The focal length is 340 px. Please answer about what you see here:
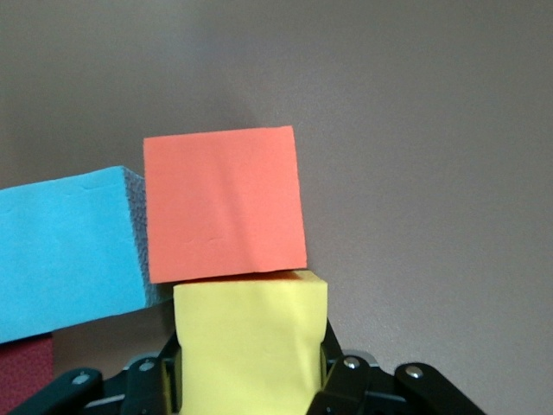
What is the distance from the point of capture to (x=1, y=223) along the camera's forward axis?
132 millimetres

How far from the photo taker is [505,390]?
184 mm

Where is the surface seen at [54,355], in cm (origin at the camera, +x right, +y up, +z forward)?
(-12.3, -8.1, 18.2)

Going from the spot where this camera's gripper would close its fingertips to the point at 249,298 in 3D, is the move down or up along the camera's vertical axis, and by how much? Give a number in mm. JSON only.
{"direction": "up", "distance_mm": 25}

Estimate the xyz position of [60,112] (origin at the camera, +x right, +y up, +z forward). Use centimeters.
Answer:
(-13.3, 5.9, 20.2)

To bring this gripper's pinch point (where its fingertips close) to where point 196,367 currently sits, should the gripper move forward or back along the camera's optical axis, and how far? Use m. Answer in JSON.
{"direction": "back", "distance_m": 0.036}

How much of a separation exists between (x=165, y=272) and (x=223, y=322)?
2.9 centimetres

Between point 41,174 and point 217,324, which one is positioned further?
point 41,174

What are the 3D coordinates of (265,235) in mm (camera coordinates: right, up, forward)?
(-5, -10, 131)

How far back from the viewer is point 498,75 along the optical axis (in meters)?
0.212

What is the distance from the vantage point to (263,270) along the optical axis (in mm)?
130

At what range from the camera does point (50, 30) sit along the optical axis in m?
0.210

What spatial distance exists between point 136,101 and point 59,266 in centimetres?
11.5

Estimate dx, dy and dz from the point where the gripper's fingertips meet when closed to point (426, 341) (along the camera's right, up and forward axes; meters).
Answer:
(0.094, -0.015, 0.023)

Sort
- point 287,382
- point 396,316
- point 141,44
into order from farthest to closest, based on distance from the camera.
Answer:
point 141,44 → point 396,316 → point 287,382

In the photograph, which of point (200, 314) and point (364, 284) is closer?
point (200, 314)

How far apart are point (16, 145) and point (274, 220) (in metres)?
0.174

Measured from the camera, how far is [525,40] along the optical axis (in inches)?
8.50

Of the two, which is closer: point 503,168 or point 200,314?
point 200,314

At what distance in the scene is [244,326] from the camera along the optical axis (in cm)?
12.8

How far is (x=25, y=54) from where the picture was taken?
20.7 cm

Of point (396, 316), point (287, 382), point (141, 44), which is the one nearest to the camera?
point (287, 382)

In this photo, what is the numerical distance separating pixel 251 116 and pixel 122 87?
82mm

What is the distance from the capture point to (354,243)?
19.4 centimetres

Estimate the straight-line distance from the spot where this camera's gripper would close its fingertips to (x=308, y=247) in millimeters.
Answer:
55

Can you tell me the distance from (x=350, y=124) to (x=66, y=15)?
7.61 inches

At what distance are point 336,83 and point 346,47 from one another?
0.085 ft
